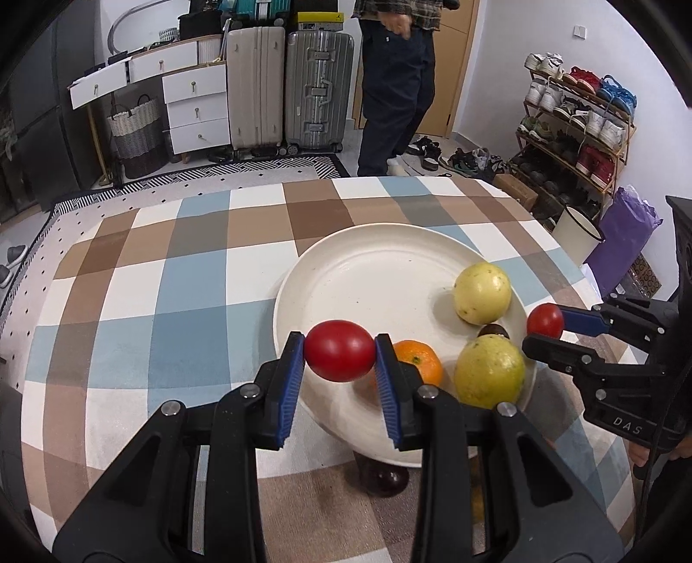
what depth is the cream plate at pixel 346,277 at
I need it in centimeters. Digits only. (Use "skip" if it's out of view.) 25.2
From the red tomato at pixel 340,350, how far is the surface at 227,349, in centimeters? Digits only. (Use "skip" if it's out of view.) 13.5
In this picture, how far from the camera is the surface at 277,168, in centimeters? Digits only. 152.8
